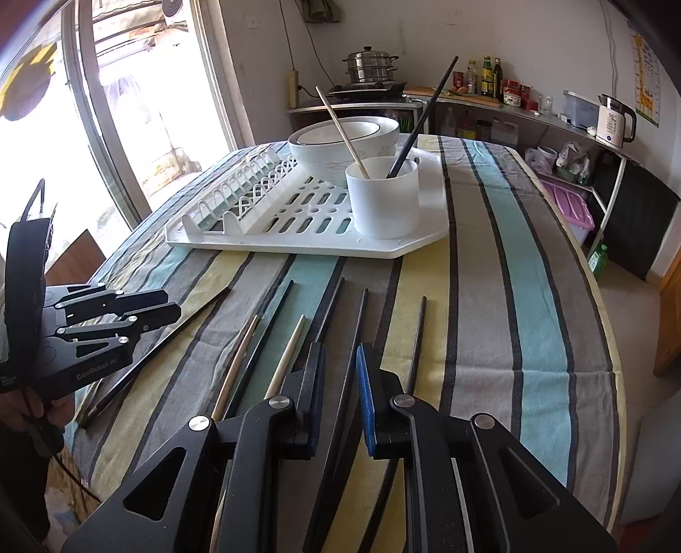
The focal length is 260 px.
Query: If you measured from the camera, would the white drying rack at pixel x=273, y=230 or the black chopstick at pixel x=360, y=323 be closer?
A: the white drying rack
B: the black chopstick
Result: B
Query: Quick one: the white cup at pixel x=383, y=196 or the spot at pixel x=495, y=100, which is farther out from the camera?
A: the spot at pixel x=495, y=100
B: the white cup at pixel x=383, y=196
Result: A
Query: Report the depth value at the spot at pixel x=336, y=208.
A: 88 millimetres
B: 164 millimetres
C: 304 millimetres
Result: C
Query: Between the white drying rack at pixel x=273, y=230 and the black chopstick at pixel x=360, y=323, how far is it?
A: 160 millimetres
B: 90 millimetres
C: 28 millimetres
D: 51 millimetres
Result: A
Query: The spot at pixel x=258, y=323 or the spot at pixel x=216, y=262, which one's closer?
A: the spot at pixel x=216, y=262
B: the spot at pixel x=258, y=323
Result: B
